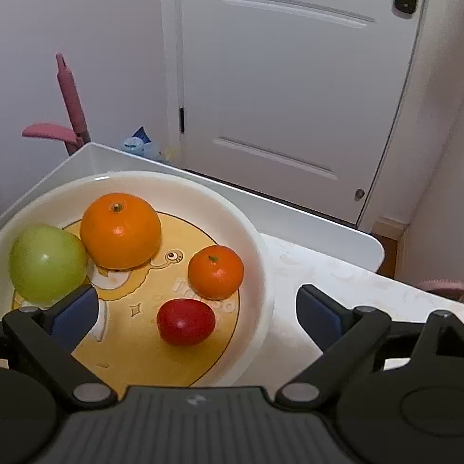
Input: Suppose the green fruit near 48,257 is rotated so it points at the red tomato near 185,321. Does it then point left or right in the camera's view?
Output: right
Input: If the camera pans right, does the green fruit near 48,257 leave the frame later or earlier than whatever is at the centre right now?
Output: earlier
